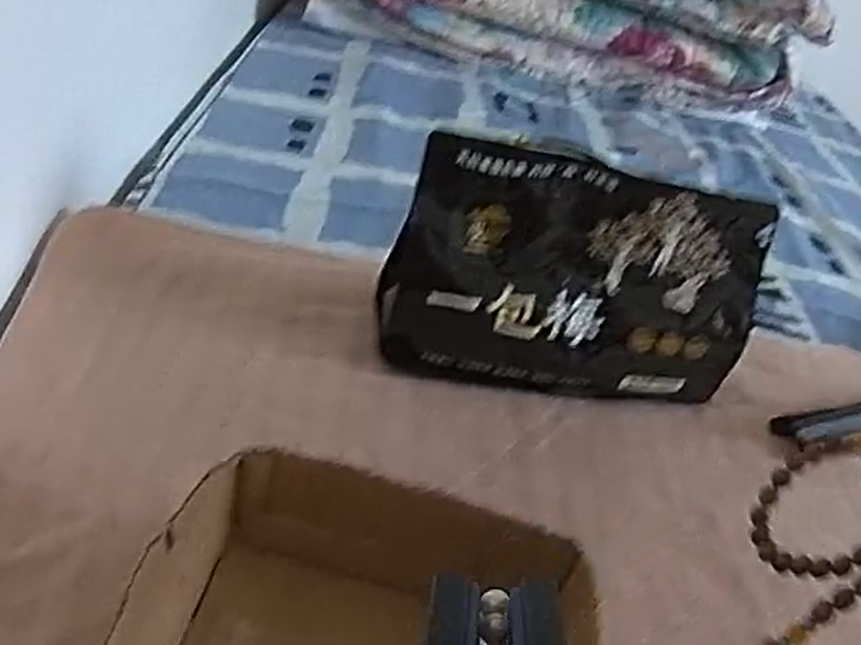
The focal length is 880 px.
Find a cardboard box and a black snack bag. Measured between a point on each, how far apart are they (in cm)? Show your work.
Cardboard box: pixel (289, 571), depth ≈ 38.8 cm
Black snack bag: pixel (536, 267), depth ≈ 51.5 cm
Offset across the image ≈ 19.4 cm
Depth offset = 51.5 - 38.8 = 12.7 cm
Straight-line distance = √(offset across the image² + depth offset²) = √(19.4² + 12.7²) = 23.2 cm
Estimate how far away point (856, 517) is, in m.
0.539
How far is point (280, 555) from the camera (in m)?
0.393
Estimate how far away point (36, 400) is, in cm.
43.3
